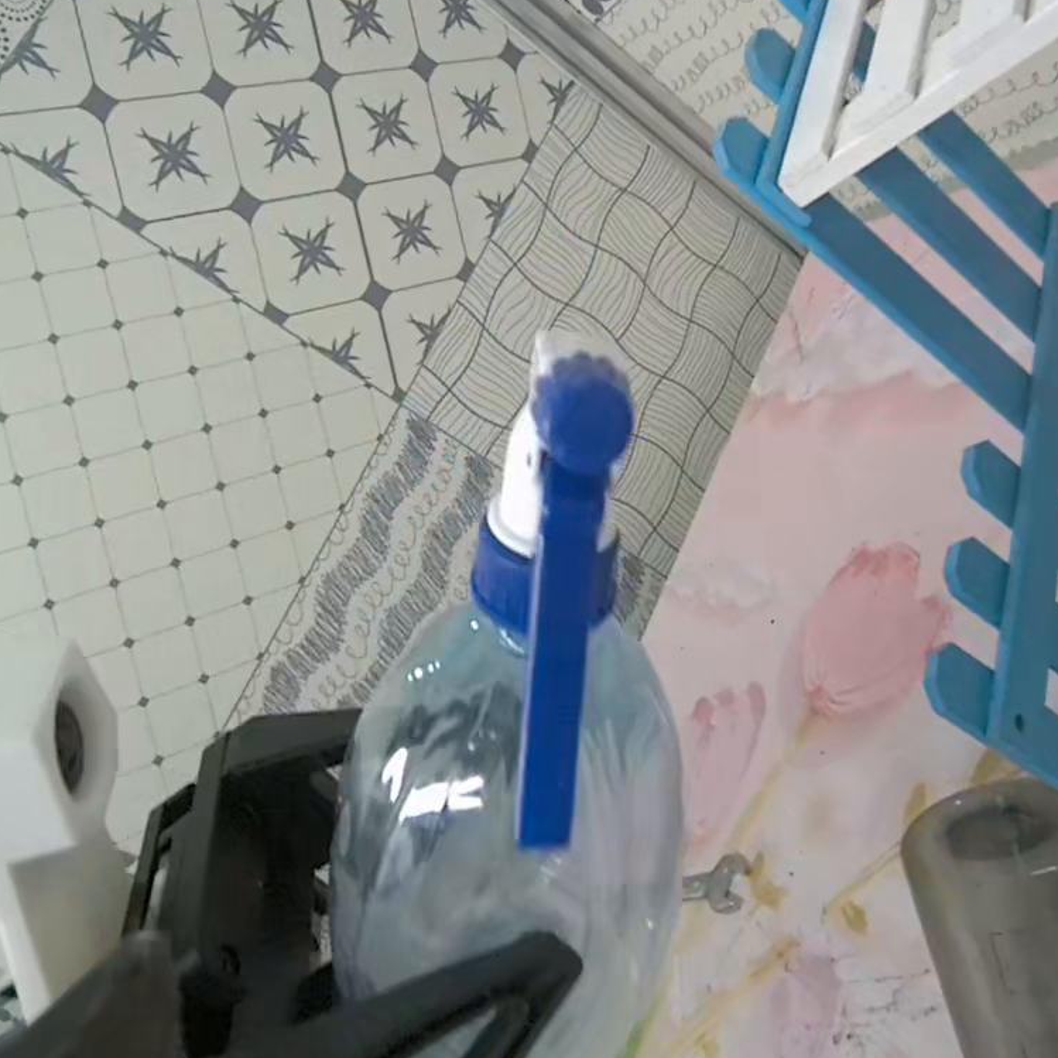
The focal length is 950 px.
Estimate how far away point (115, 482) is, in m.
0.668
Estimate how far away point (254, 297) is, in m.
0.714
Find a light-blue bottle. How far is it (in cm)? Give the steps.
Location: (479, 863)
Edge pixels: (362, 719), (675, 735)
Span in pixels = √((675 - 362)² + (735 - 719)²) = 313 px
Real span ≈ 7.0 cm
Distance from the camera = focal length · real span / span in pixels = 950 · 7.0 / 313 = 21.2 cm
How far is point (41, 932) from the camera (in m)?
0.187
